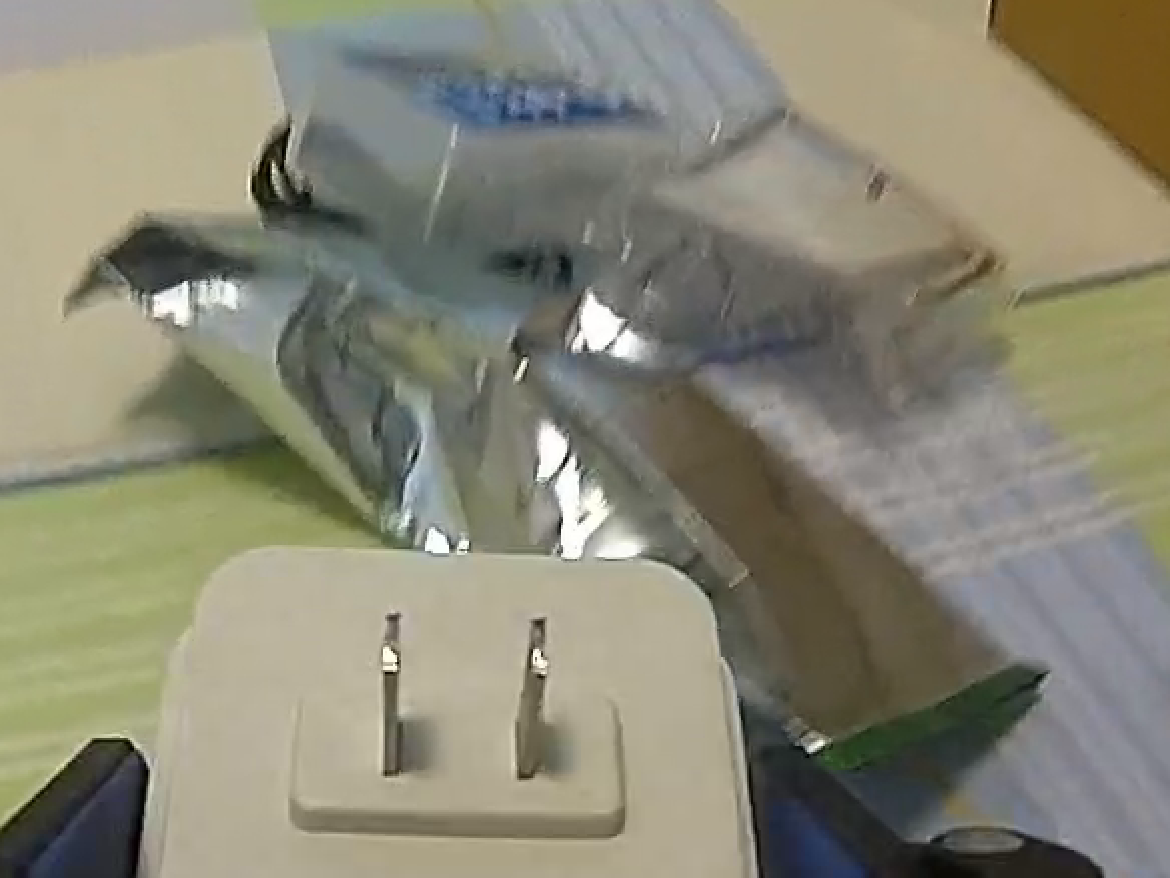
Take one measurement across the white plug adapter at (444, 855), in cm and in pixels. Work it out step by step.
True span ≈ 5.1 cm
Opposite edges: (143, 847), (758, 865)
Apparent span = √((758 - 143)² + (865 - 847)²) = 615 px
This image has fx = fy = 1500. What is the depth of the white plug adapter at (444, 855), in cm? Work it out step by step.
Distance = focal length × true span / apparent span = 1500 × 5.1 / 615 = 12.4 cm
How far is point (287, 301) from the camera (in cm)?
26.7
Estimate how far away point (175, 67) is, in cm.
42.7
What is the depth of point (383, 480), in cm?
27.7
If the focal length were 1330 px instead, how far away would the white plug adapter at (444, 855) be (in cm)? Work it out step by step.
Distance = focal length × true span / apparent span = 1330 × 5.1 / 615 = 11.0 cm
